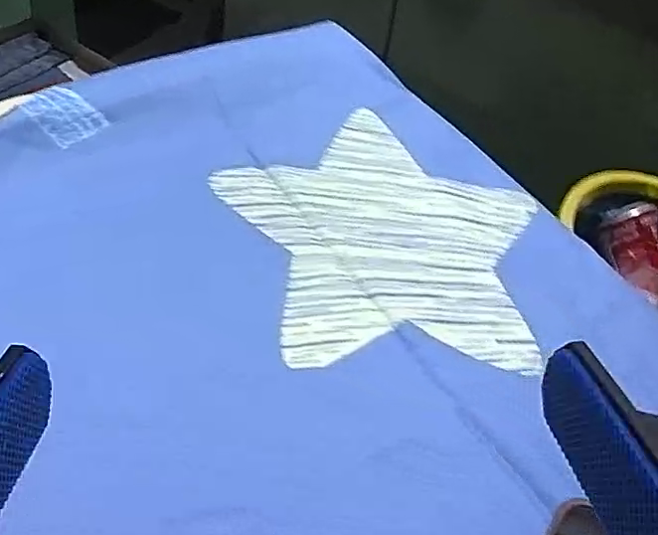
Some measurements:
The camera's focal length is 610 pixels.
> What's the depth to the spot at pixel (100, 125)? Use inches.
approximately 15.6 inches
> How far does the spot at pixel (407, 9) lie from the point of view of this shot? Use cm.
approximately 96.1 centimeters
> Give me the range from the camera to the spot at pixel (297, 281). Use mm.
approximately 346 millimeters
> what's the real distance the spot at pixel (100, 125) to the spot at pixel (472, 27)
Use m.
approximately 0.706 meters
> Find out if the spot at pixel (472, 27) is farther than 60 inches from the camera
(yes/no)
no
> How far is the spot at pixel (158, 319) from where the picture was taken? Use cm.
approximately 31.4 centimeters
